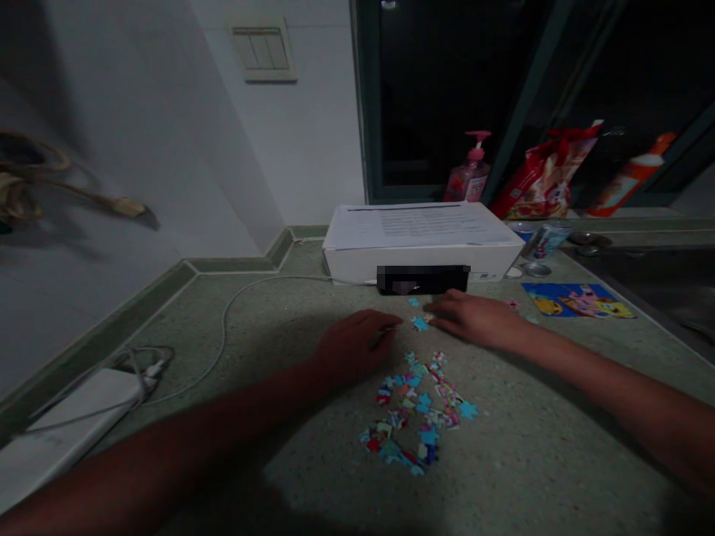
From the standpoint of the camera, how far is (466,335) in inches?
12.22

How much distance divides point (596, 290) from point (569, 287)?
50 mm

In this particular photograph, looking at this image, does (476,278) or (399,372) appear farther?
(476,278)

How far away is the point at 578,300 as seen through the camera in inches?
15.28

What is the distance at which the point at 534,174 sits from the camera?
0.49 meters

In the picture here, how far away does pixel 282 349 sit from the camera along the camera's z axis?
0.37m

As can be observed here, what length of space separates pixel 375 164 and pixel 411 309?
1.673ft

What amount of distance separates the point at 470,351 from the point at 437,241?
23.4 cm

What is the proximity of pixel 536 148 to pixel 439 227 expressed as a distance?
35.0 cm

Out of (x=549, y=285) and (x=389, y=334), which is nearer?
(x=389, y=334)

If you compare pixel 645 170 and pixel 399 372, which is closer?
pixel 399 372

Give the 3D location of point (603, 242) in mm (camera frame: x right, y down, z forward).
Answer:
(588, -81, 496)

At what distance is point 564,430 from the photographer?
239 mm

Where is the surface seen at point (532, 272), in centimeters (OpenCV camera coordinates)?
(37.5, 1.2, 45.9)

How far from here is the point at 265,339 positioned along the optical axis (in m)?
0.39

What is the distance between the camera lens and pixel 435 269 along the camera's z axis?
0.41 meters

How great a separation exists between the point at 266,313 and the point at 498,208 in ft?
2.21

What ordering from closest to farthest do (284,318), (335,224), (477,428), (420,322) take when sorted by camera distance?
(477,428), (420,322), (284,318), (335,224)

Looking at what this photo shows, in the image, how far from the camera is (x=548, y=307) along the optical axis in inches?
15.00

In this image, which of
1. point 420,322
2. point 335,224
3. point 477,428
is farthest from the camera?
point 335,224

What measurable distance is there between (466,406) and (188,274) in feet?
1.99

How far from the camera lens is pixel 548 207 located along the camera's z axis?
0.51 meters

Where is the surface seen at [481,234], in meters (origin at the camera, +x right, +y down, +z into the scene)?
(0.220, -0.077, 0.389)
